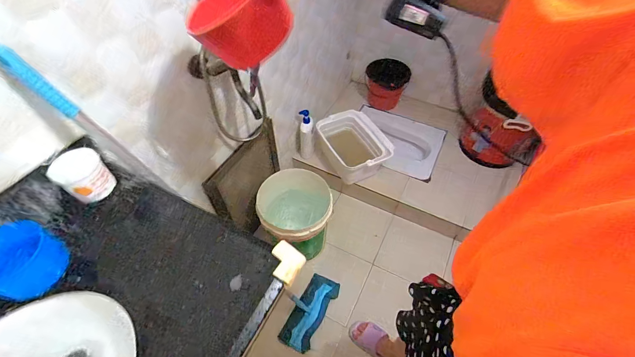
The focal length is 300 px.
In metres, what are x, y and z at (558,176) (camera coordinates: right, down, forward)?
(0.220, -0.002, 0.272)

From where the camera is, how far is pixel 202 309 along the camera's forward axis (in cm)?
47.4

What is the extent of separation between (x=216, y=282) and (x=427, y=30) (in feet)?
1.574

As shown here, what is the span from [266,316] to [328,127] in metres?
1.194

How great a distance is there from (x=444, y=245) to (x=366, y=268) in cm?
38.6

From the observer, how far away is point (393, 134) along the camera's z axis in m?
1.716

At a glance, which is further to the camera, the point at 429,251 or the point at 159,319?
the point at 429,251

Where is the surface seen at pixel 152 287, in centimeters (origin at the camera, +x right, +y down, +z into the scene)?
(-27.5, 18.2, 49.6)

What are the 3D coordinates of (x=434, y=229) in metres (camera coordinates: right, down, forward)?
(0.565, 0.248, 1.445)

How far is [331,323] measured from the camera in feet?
3.972

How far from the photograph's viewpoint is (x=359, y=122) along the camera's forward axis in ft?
5.238

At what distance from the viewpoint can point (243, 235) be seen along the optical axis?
551 millimetres

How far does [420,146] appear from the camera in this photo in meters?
1.661

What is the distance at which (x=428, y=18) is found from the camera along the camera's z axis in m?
0.347

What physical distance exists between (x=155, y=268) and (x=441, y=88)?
1.727 m

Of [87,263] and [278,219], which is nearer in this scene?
[87,263]

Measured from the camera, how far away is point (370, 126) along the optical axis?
1628mm

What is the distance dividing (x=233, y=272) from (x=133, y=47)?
1.782 ft

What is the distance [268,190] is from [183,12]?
71.2cm

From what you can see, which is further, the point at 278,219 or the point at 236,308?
the point at 278,219

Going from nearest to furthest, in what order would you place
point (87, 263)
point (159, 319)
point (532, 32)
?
point (532, 32) < point (159, 319) < point (87, 263)

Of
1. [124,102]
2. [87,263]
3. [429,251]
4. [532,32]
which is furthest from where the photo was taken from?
[429,251]

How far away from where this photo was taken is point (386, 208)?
1.526 meters
